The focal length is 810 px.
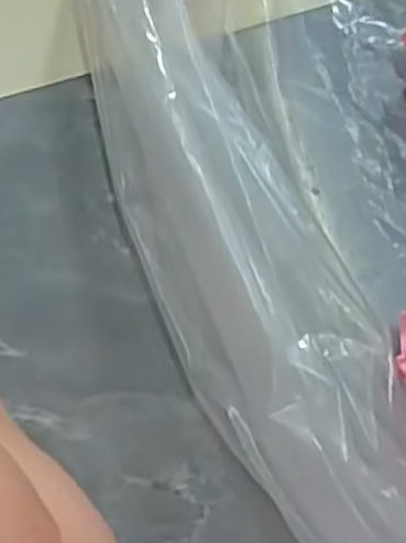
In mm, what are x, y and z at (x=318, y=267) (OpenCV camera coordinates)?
(28, -1, 192)

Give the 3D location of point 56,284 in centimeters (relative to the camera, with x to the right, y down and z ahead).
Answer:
(-3.8, 0.3, 21.5)

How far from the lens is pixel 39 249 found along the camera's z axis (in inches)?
8.55

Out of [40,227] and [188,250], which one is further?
[40,227]

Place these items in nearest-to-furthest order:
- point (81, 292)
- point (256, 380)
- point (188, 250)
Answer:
point (256, 380)
point (188, 250)
point (81, 292)

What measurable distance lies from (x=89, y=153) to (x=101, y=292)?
3.9 centimetres

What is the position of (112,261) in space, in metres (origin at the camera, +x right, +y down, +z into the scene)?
(-0.024, -0.003, 0.216)

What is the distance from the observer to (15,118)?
0.746 feet

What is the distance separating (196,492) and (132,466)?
0.056 feet

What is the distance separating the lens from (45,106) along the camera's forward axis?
0.23 m

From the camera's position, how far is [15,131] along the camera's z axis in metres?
0.23

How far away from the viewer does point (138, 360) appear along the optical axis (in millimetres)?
210

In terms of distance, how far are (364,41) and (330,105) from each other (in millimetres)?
22

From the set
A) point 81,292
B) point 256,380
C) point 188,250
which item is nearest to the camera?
point 256,380

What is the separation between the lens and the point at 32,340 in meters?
0.21

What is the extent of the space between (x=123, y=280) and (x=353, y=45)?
92 millimetres

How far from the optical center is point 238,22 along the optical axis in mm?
226

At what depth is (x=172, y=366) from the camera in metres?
0.21

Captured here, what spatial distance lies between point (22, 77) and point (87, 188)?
3.8 centimetres

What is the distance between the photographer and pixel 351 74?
221 millimetres

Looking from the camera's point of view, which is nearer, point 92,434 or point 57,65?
point 92,434

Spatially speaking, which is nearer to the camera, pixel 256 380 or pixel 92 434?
pixel 256 380
